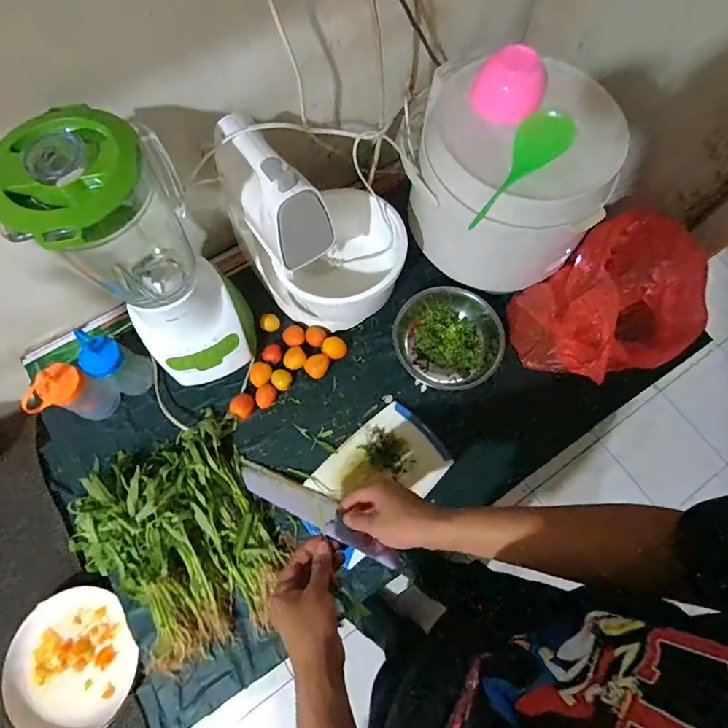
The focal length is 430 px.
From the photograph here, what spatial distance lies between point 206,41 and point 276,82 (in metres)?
0.104

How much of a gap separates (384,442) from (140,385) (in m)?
0.432

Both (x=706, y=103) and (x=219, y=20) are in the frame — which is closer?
(x=219, y=20)

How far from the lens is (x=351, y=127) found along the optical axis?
751 mm

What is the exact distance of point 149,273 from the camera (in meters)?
0.550

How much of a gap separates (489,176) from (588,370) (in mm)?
298

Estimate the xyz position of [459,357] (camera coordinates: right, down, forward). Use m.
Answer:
(0.169, -0.013, 0.753)

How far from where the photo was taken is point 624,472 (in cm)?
144.7

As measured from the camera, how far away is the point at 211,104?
2.112 feet

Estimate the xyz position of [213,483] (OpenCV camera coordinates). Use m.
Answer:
(-0.227, 0.179, 0.654)

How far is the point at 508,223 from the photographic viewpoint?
1.959ft

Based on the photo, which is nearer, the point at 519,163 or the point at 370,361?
the point at 519,163

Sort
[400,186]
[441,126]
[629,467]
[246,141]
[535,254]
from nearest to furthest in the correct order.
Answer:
1. [246,141]
2. [441,126]
3. [535,254]
4. [400,186]
5. [629,467]

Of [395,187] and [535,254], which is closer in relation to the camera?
[535,254]

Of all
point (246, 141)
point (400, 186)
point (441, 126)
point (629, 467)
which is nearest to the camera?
point (246, 141)

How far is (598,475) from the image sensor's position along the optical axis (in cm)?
144.7

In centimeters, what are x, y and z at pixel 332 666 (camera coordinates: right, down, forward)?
(-3.0, 29.4, 42.5)

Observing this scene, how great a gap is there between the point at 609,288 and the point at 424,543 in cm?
40.9

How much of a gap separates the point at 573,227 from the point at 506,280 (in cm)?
14.0

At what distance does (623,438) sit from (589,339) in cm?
109.1

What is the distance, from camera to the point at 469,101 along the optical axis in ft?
2.013

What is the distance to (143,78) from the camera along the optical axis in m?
0.601

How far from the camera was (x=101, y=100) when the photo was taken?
599 millimetres
